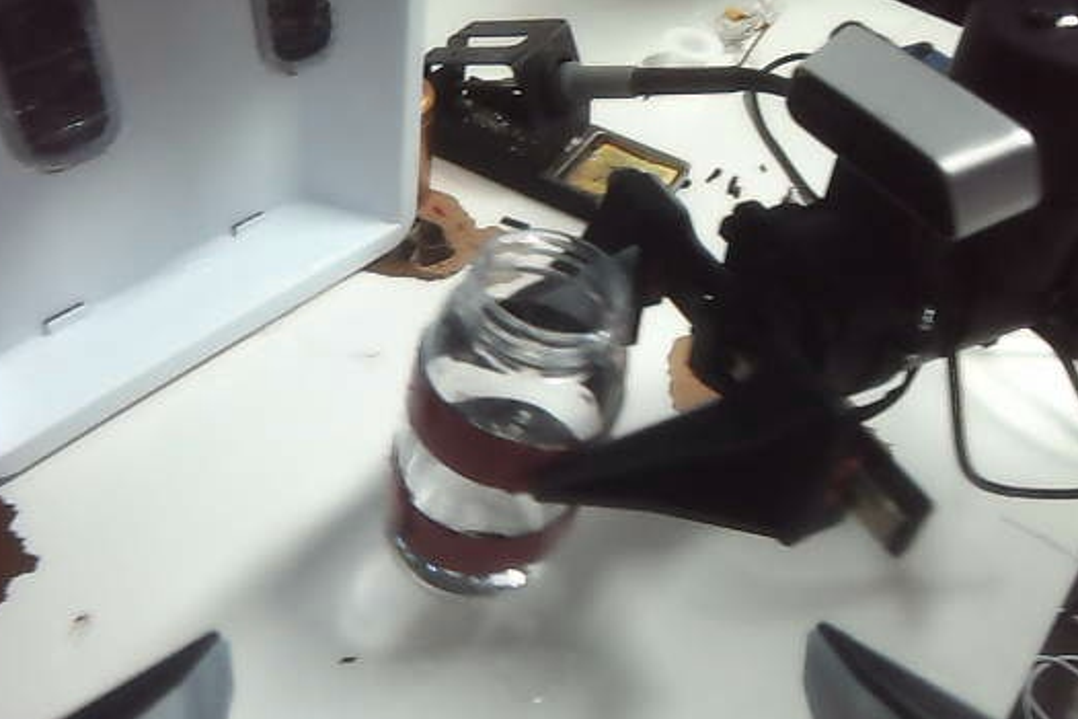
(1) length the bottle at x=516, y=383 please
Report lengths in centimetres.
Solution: approx. 11.2 cm
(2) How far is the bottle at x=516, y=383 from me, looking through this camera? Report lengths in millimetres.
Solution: approx. 232 mm
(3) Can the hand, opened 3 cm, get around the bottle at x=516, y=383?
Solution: no
